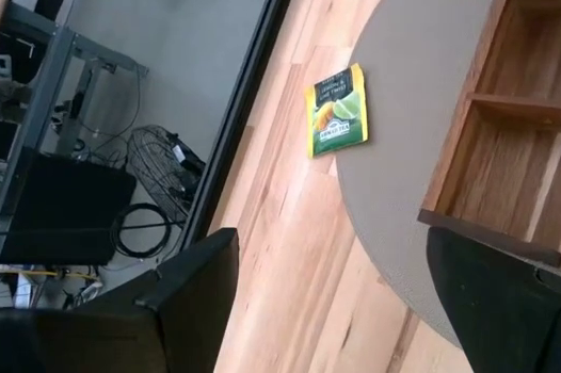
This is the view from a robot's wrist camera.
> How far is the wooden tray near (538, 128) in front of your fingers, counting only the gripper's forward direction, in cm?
around 11.8 centimeters
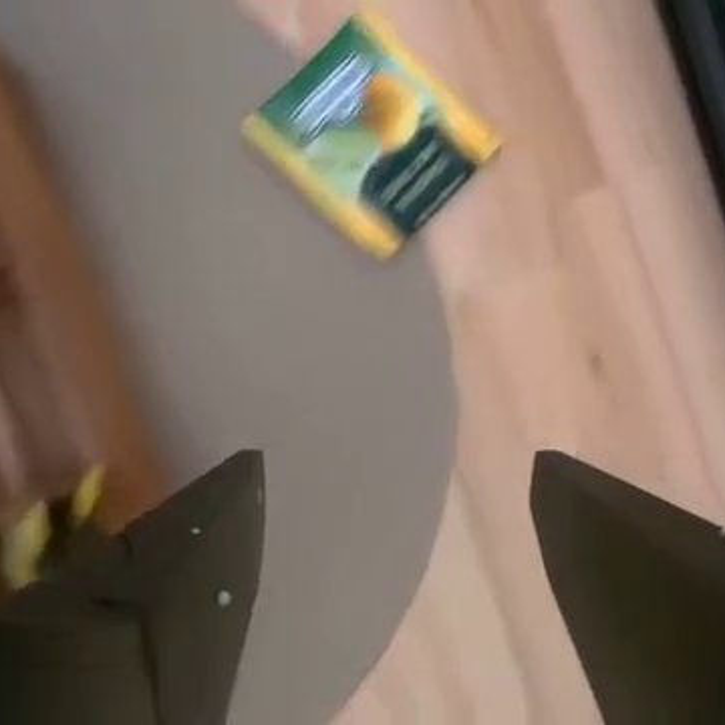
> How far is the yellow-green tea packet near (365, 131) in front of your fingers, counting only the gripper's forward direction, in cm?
around 16.6 centimeters
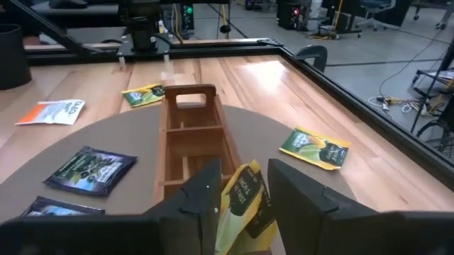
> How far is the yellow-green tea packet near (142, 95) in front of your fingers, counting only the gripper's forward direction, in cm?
around 31.2 centimeters
